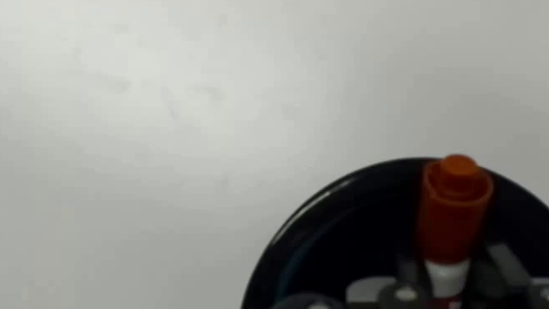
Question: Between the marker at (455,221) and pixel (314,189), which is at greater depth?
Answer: pixel (314,189)

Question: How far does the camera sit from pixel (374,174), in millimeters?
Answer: 173

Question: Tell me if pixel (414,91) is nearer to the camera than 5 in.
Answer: no

